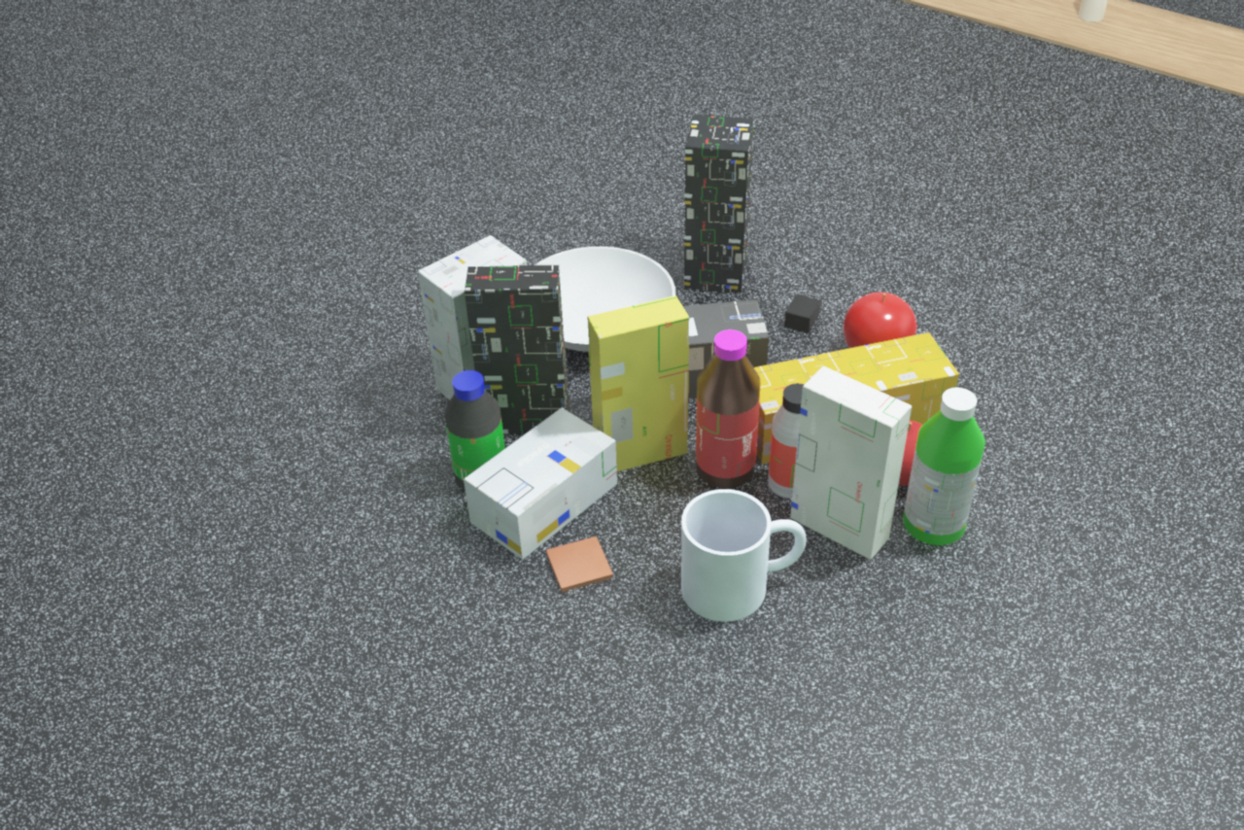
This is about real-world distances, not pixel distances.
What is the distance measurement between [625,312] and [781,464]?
21.6 centimetres

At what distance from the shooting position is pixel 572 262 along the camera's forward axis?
1.54 m

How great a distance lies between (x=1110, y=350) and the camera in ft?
4.76

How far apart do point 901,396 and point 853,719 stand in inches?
14.40

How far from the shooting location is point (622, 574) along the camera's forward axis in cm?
122.5

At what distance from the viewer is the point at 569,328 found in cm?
149.7

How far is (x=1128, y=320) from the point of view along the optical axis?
1489 mm

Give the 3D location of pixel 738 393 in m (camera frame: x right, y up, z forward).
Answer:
(0.111, 0.021, 1.224)

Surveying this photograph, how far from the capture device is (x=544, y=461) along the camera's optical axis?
1252 mm

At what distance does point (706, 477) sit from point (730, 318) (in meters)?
0.19

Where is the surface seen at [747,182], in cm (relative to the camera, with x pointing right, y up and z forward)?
(14.3, 26.4, 145.6)

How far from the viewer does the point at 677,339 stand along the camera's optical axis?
123.5 centimetres

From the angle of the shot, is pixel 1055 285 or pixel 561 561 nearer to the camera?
pixel 561 561

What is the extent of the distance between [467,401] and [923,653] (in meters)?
0.48

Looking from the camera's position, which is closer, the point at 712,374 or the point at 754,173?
the point at 712,374

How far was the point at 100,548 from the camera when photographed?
1266mm

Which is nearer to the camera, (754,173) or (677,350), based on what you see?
(677,350)

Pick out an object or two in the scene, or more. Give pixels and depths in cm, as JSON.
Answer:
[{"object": "bottle", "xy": [472, 426], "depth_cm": 124.8}]
